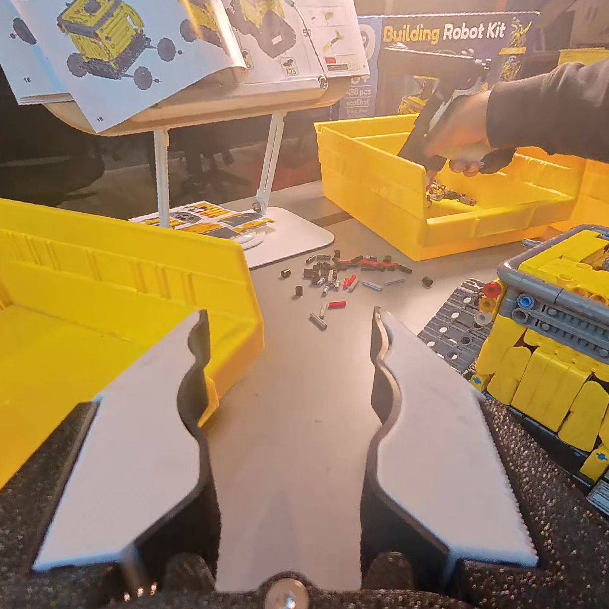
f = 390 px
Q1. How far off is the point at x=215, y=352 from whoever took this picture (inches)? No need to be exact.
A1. 10 in.

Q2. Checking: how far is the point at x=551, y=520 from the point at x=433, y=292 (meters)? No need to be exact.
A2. 0.35 m.

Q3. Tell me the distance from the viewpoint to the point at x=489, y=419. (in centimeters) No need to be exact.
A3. 9 cm.

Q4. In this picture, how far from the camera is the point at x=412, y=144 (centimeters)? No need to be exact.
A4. 54 cm.

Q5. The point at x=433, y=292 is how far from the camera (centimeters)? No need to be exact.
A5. 40 cm.

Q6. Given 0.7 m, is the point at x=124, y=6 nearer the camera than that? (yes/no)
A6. Yes.

